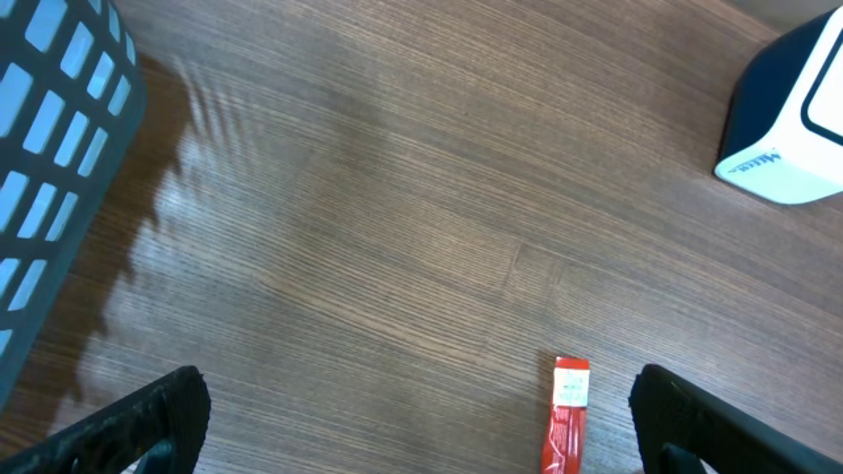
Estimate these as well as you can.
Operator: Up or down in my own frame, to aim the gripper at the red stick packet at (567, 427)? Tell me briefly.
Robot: Move the gripper down.
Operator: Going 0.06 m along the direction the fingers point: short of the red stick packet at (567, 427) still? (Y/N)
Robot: Y.
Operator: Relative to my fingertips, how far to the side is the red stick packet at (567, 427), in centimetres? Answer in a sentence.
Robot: To be in line with the red stick packet at (567, 427), the fingertips should slide 10.4 cm right.
